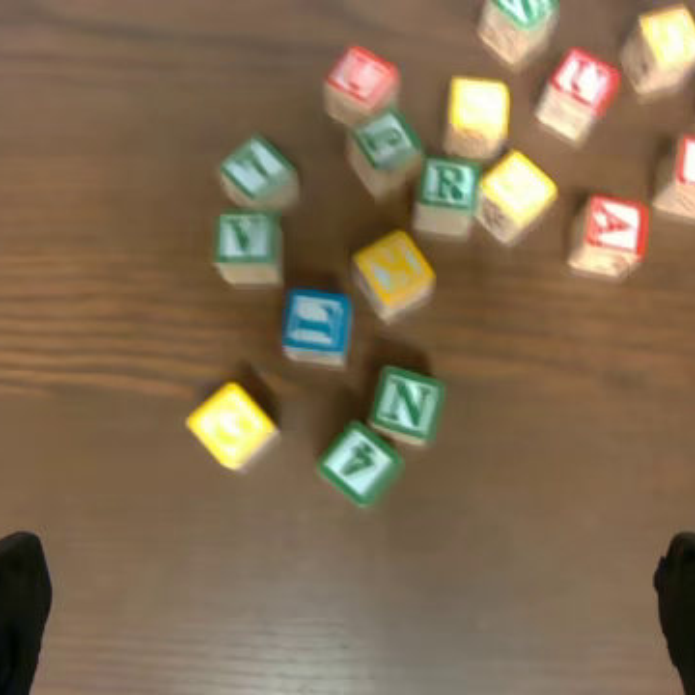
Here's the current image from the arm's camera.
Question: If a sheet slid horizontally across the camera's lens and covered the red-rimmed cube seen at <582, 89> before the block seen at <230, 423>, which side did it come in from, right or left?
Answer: right

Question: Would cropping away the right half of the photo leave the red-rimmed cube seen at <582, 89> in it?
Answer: no

